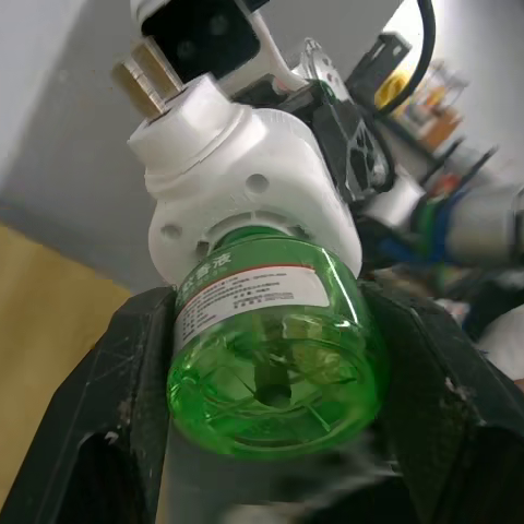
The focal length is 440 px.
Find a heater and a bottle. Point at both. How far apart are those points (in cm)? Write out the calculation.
Heater: at (241, 175), depth: about 10.2 cm
Bottle: at (268, 329), depth: about 7.1 cm
Difference across the image: about 3.1 cm
Depth difference = 10.2 - 7.1 = 3.1 cm
Straight-line distance = sqrt(difference across the image^2 + depth difference^2) = sqrt(3.1^2 + 3.1^2) = 4.4 cm
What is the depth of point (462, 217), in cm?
30.4
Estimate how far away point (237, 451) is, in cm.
8.6
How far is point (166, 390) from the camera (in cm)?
7.8
